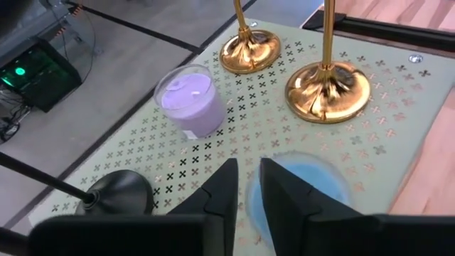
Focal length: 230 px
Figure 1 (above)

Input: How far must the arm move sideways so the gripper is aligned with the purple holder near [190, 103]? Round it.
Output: Laterally, the purple holder near [190, 103] lies away from the gripper tips by 4cm left.
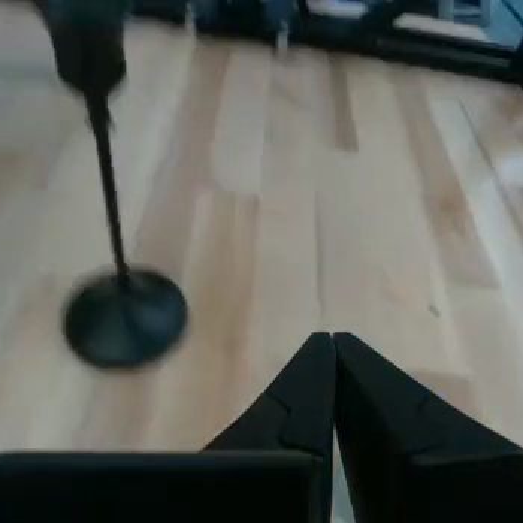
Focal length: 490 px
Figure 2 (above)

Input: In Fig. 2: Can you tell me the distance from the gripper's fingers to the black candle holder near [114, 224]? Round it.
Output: The distance from the fingertips to the black candle holder near [114, 224] is 16cm.
